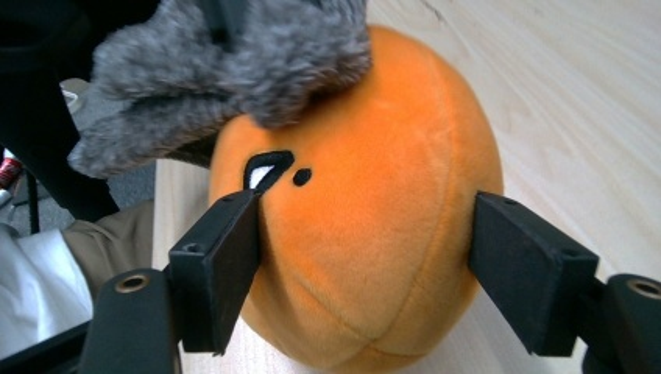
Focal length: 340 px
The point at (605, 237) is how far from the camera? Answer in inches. 6.8
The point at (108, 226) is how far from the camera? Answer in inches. 12.4
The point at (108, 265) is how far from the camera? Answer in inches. 11.1
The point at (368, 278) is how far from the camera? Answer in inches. 3.7
